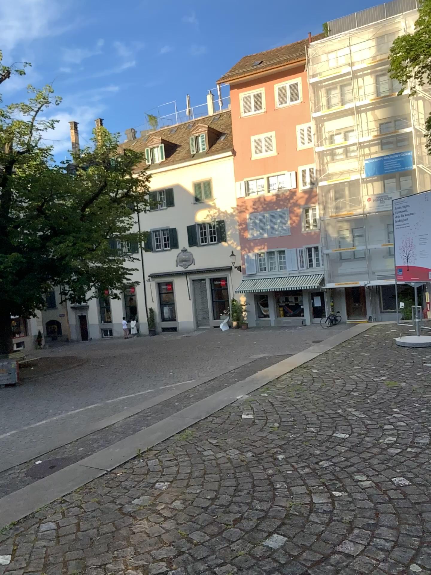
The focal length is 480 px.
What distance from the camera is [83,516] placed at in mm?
2656

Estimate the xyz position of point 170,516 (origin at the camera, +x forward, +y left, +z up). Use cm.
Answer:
(260, 24, -127)

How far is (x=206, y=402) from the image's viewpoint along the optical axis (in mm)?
4879

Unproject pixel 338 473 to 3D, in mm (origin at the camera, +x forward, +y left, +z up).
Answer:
(2947, -763, -1181)

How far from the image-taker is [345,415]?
4102 mm

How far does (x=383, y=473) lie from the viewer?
2910mm

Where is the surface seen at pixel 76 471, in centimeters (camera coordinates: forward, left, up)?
(324, 93, -128)

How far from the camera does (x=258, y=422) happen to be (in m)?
4.09

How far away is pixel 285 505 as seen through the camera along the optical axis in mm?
2609

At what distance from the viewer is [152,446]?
3.68 meters

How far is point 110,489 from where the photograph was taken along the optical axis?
297cm

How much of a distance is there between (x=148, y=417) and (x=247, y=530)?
233cm

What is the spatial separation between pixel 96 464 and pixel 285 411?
70.6 inches

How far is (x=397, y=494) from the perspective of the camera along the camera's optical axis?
266 centimetres
